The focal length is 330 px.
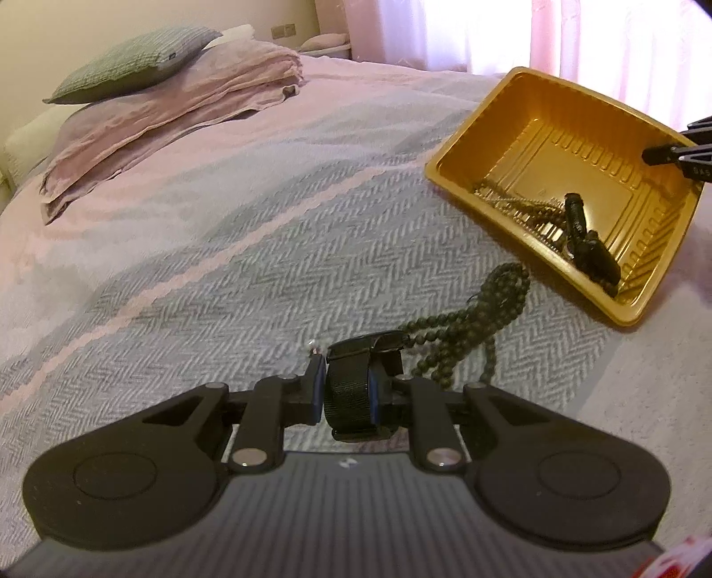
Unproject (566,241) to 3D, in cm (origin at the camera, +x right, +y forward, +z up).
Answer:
(20.4, 26.3, 4.0)

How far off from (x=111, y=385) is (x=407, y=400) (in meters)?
0.252

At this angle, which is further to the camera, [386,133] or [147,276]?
[386,133]

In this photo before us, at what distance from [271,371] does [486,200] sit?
276 mm

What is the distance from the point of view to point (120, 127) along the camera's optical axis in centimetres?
53.4

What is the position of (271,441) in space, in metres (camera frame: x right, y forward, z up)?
(-0.017, 0.066, -0.034)

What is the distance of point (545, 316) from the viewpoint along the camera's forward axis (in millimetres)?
223

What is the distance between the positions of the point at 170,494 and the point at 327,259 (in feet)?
0.823

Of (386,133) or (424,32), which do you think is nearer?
(386,133)

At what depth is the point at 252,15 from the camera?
140.8 centimetres

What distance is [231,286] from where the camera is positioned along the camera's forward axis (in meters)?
0.287

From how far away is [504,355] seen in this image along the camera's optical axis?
20.9 cm

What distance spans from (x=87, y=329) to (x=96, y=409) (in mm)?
108

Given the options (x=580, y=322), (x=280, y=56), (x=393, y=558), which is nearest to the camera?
(x=393, y=558)

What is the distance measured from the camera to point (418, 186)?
13.49 inches

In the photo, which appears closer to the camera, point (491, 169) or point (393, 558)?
point (393, 558)

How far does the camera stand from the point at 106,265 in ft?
1.066

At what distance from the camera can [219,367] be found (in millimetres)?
229

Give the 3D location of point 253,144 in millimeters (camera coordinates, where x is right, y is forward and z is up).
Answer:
(-159, 516, 236)

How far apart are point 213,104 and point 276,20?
1.474m

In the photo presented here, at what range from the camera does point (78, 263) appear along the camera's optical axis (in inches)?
13.19

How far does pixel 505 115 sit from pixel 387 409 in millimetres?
372

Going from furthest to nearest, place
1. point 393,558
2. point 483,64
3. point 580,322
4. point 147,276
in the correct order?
point 483,64 > point 147,276 > point 580,322 > point 393,558
